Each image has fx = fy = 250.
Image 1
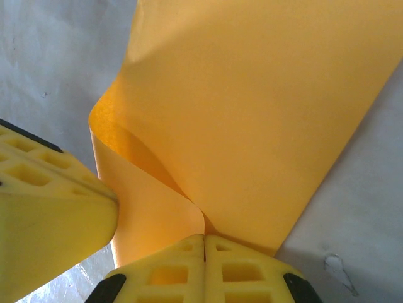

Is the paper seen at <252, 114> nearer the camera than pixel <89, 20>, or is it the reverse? the paper seen at <252, 114>
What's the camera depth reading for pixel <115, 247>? 4.6 inches
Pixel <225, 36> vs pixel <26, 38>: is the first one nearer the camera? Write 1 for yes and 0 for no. 1
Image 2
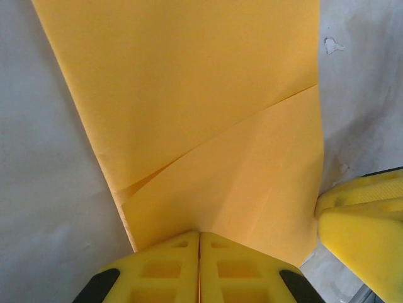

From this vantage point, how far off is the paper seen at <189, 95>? 3.0 inches
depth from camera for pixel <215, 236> 3.3 inches
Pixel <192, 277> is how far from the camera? 2.4 inches
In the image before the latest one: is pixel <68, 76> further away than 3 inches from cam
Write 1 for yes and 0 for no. 1
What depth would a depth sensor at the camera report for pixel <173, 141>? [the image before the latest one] 3.9 inches
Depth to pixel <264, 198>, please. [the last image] 4.3 inches
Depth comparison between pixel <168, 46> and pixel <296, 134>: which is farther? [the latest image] pixel <296, 134>
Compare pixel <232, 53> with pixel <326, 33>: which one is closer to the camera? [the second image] pixel <232, 53>
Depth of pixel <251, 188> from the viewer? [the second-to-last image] 3.3 inches
